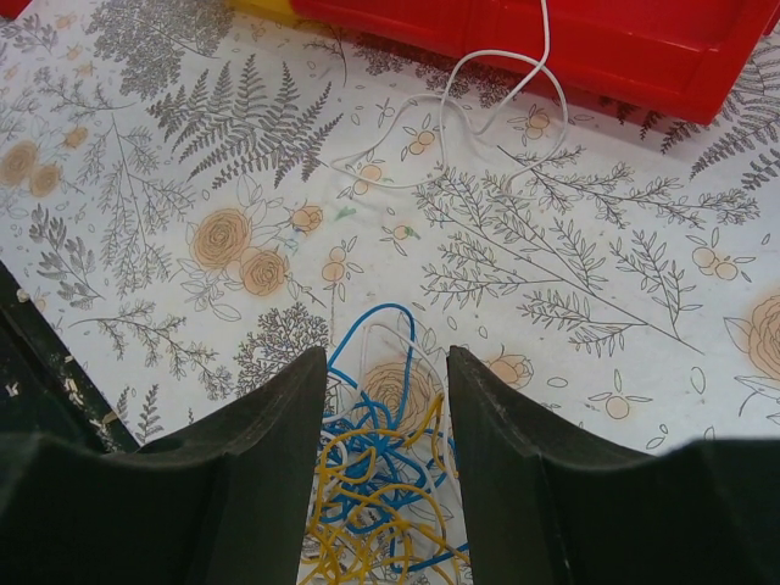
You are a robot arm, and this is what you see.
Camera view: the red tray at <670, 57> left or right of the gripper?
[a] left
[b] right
b
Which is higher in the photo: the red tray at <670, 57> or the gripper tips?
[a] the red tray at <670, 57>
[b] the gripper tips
a
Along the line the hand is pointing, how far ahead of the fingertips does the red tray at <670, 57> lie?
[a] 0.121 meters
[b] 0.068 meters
a
